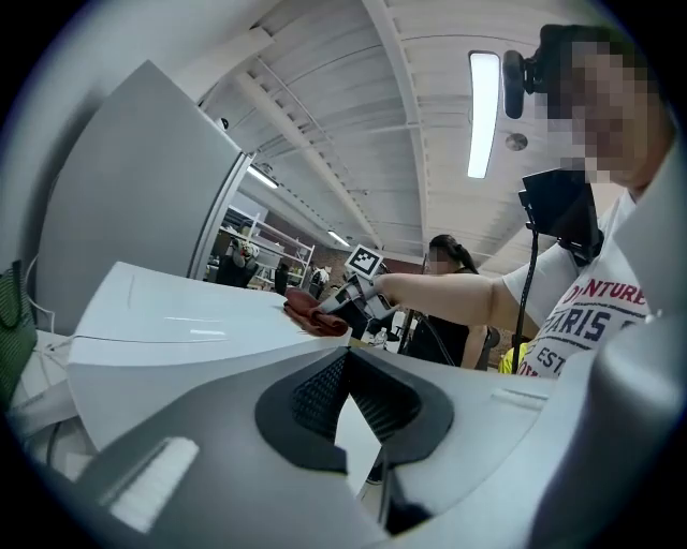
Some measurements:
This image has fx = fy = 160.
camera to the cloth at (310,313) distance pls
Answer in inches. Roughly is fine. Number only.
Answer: 12
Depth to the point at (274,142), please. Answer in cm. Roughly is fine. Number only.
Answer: 203
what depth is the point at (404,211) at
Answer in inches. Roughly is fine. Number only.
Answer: 123
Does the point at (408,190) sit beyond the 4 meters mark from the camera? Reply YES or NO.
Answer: NO
